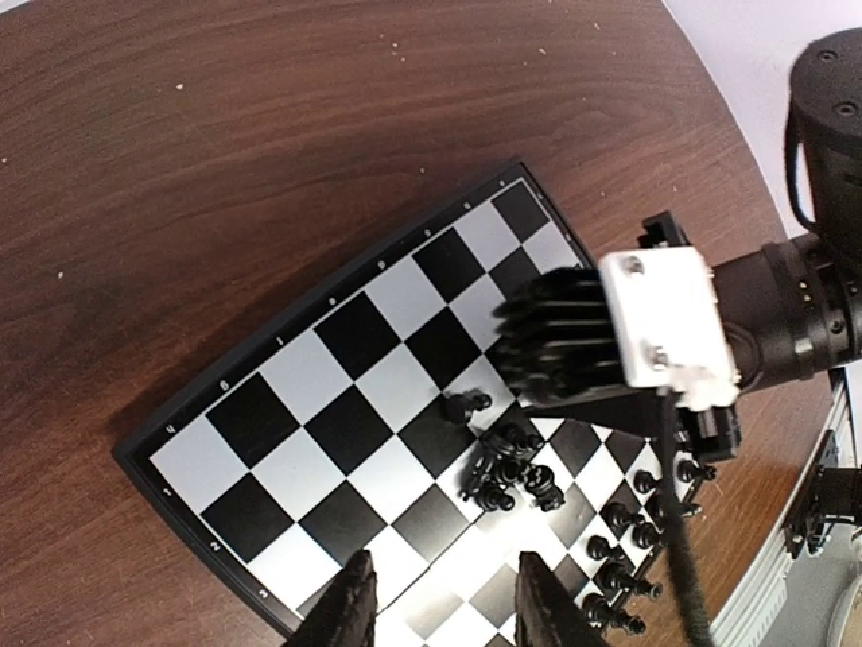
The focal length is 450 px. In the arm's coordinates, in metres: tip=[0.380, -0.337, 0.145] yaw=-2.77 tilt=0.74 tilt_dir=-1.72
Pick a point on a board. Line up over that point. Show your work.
Board: at (313, 450)
Going straight down, the gripper lands at: (343, 498)
Error right in the image ≈ -0.014 m
Error up in the image ≈ 0.022 m
Image right, in the arm's axes = (cos(yaw), sin(yaw)) = (cos(-2.77), sin(-2.77)) = (-0.932, -0.363)
Image up, in the arm's axes = (-sin(yaw), cos(yaw)) = (0.363, -0.932)
Move = error right · image right + error up · image up = -0.014 · (-0.932, -0.363) + 0.022 · (0.363, -0.932) = (0.021, -0.015) m
Target = tip + move = (0.380, -0.337) + (0.021, -0.015) = (0.401, -0.352) m
Distance to move = √(0.021² + (-0.015)²) = 0.026 m
Lined up already (within 0.02 m)? 0.026 ≥ 0.02, so no
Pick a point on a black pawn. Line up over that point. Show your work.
Black pawn: at (600, 549)
Going straight down, the gripper lands at: (343, 498)
Error right in the image ≈ 0.157 m
Error up in the image ≈ -0.045 m
Image right, in the arm's axes = (cos(yaw), sin(yaw)) = (cos(-2.77), sin(-2.77)) = (-0.932, -0.363)
Image up, in the arm's axes = (-sin(yaw), cos(yaw)) = (0.363, -0.932)
Move = error right · image right + error up · image up = 0.157 · (-0.932, -0.363) + (-0.045) · (0.363, -0.932) = (-0.163, -0.015) m
Target = tip + move = (0.380, -0.337) + (-0.163, -0.015) = (0.217, -0.352) m
Distance to move = √((-0.163)² + (-0.015)²) = 0.164 m
Lined up already (within 0.02 m)? 0.164 ≥ 0.02, so no
